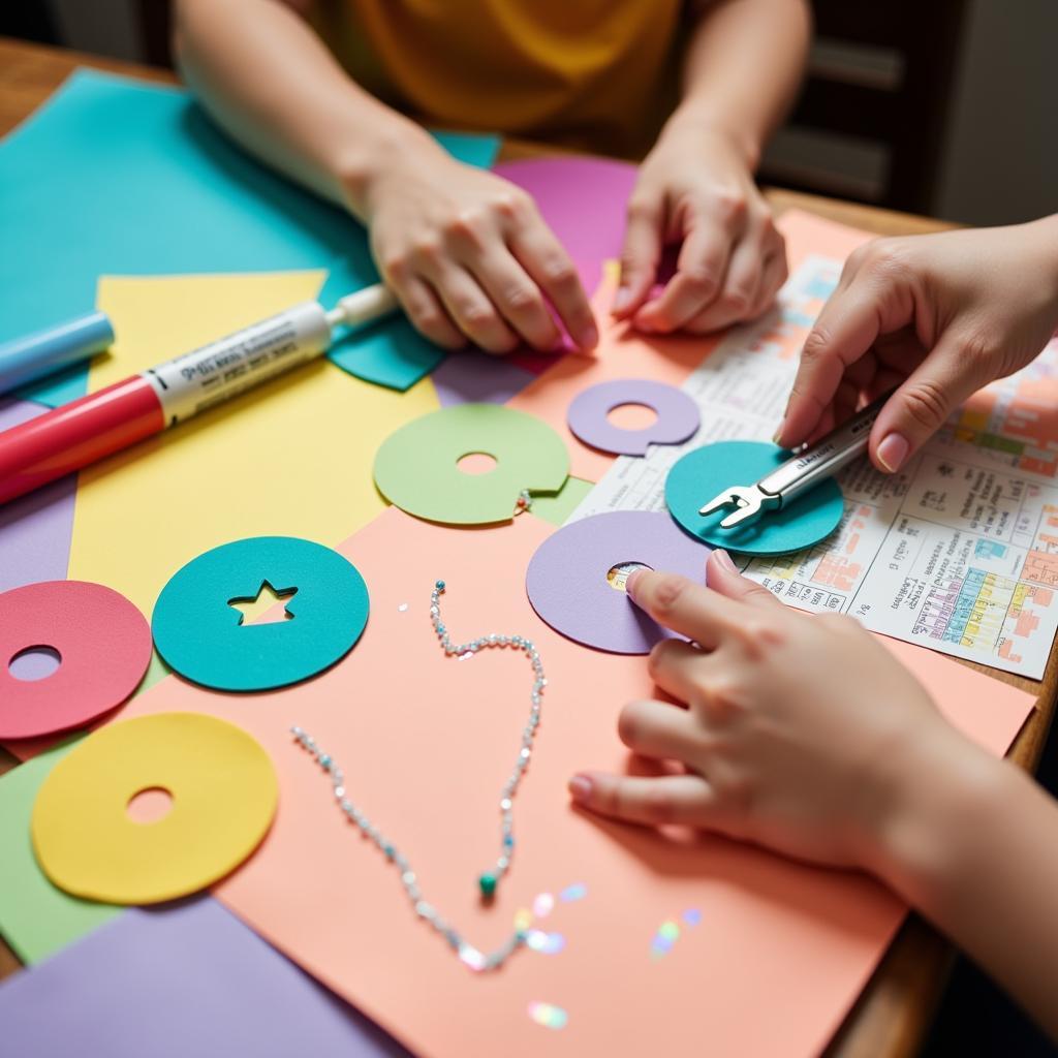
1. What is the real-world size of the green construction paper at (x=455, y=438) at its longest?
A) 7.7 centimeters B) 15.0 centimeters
A)
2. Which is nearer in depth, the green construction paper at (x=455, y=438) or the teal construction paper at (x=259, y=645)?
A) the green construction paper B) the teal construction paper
B)
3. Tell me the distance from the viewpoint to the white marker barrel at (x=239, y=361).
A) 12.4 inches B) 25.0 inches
B)
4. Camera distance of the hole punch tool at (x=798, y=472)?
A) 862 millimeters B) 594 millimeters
B)
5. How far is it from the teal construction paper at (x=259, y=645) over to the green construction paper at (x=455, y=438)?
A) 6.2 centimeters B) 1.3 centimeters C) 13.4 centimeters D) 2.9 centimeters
C)
